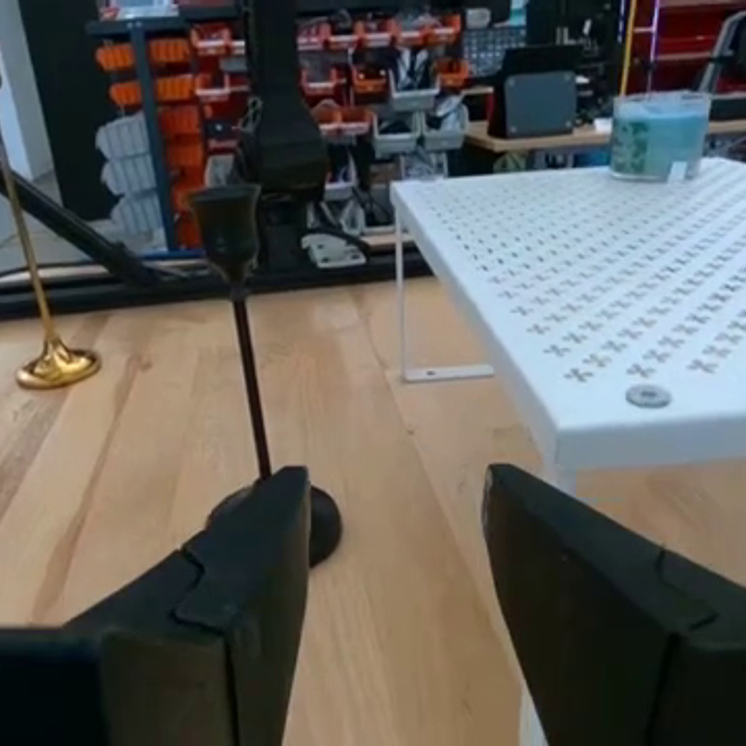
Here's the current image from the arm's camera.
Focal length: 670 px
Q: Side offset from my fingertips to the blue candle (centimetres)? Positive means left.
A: -17.1
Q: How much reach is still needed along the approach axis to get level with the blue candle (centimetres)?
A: 29.8
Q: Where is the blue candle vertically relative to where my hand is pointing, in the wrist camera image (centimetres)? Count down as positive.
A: -5.2
